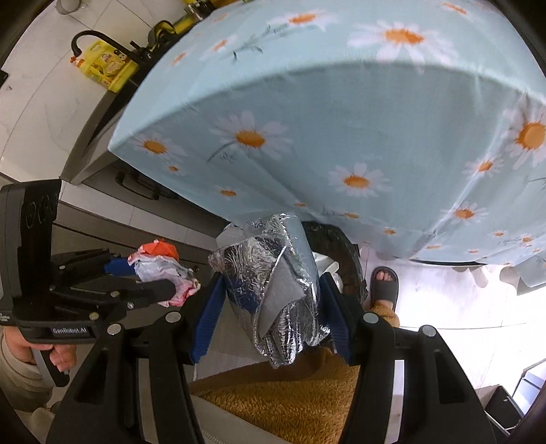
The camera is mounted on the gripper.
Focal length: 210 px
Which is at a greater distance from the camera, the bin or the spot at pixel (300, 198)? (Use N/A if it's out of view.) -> The bin.
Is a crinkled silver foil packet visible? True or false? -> True.
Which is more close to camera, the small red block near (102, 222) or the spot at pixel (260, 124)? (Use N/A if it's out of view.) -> N/A
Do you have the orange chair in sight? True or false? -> False.
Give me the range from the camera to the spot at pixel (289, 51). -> Roughly 0.083 meters.
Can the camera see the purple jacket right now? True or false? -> False.
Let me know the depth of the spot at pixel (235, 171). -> Roughly 0.221 meters.
